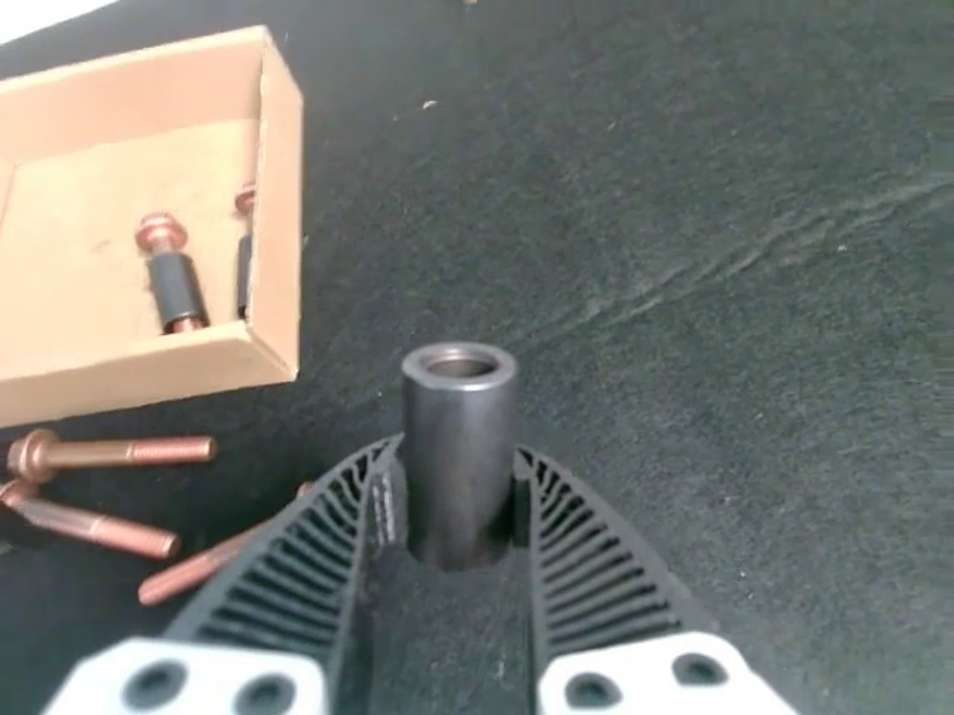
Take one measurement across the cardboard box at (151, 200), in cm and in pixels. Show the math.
Real size ≈ 15.2 cm
Opposite edges: (151, 48), (151, 402)
Apparent size = 402 − 48 = 354 px
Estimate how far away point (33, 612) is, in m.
0.254
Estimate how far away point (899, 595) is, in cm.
19.8
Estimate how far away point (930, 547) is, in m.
0.201
